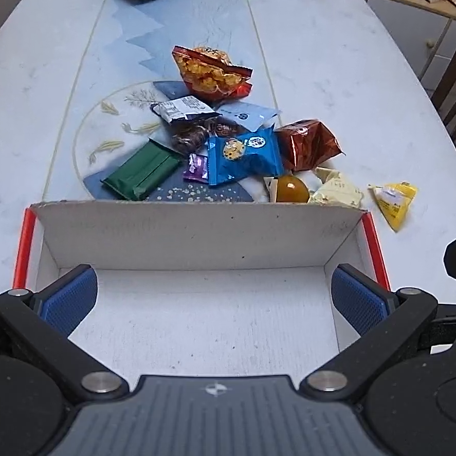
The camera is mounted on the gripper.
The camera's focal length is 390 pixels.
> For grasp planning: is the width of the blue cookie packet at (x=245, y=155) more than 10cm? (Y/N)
N
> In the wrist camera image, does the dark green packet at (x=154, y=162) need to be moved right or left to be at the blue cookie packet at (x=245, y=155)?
right
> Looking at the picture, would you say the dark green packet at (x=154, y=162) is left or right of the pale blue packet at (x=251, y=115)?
left
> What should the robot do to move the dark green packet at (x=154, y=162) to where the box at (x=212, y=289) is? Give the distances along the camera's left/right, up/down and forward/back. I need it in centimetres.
right: 6.6cm, down: 12.7cm, back: 7.7cm
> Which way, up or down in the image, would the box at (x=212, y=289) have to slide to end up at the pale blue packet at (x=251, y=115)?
up
